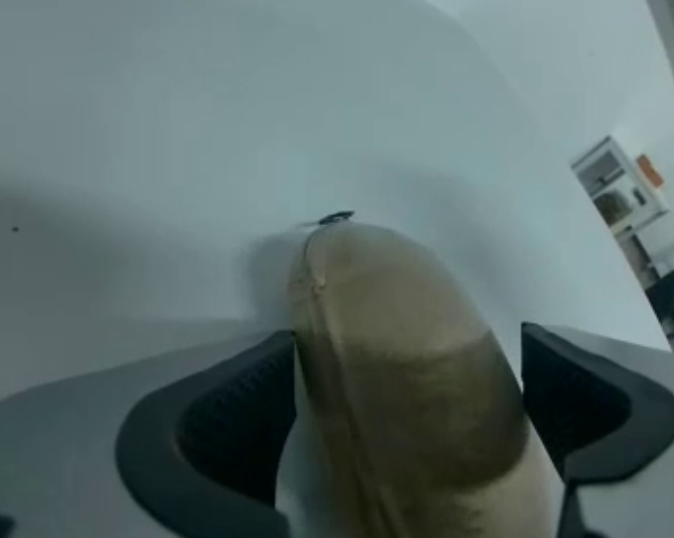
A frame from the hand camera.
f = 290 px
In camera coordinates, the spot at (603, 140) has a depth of 1.357 meters.
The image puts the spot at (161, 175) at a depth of 0.156 meters.
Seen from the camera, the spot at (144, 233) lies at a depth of 0.142 meters.
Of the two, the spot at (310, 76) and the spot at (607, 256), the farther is the spot at (607, 256).
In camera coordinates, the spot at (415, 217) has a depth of 0.218 meters.
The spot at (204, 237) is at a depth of 0.155 meters.
